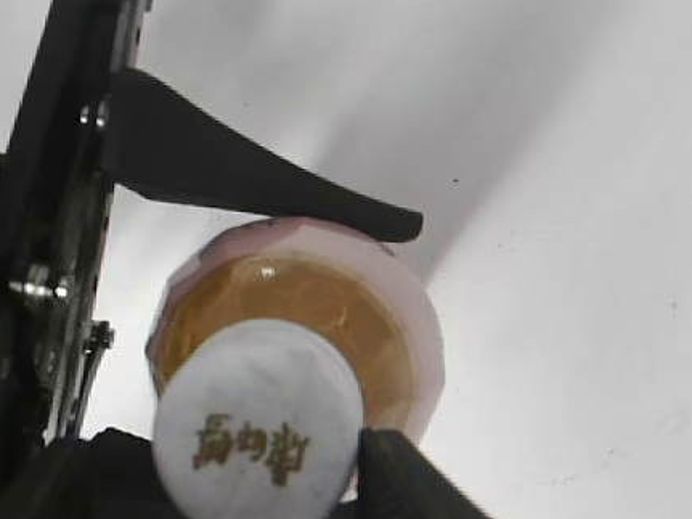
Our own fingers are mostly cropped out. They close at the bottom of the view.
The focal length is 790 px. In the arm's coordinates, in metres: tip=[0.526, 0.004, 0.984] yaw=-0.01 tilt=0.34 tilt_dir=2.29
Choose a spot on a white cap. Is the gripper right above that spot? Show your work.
White cap: pixel (260, 429)
Where the gripper would land: (223, 495)
Error right in the image ≈ 0.007 m
Error up in the image ≈ 0.013 m
Image right, in the arm's axes = (cos(yaw), sin(yaw)) = (cos(-0.01), sin(-0.01)) = (1.000, -0.010)
Image up, in the arm's axes = (-sin(yaw), cos(yaw)) = (0.010, 1.000)
Move = error right * image right + error up * image up = 0.007 * (1.000, -0.010) + 0.013 * (0.010, 1.000) = (0.007, 0.013) m
Goal = tip + move = (0.526, 0.004) + (0.007, 0.013) = (0.533, 0.017) m
Distance to move = sqrt(0.007^2 + 0.013^2) = 0.015 m
Lined up (within 0.02 m)? 0.015 < 0.02, so yes
